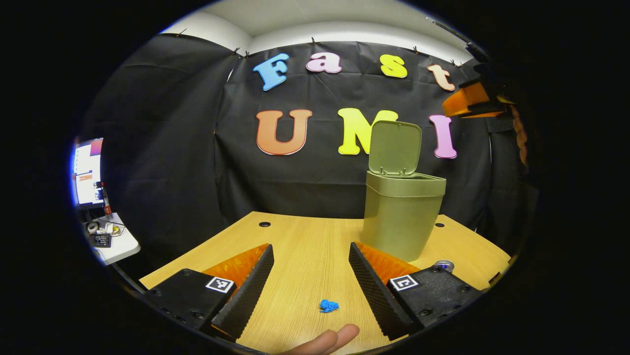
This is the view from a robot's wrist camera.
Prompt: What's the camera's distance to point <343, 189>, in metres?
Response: 0.768

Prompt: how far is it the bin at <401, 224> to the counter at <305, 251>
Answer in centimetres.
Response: 27.3

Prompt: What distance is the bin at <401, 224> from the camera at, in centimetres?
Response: 30.0

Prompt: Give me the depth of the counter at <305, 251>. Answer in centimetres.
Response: 41.2

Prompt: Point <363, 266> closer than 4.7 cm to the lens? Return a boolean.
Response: false

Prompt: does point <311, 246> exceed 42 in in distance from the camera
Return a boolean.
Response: false

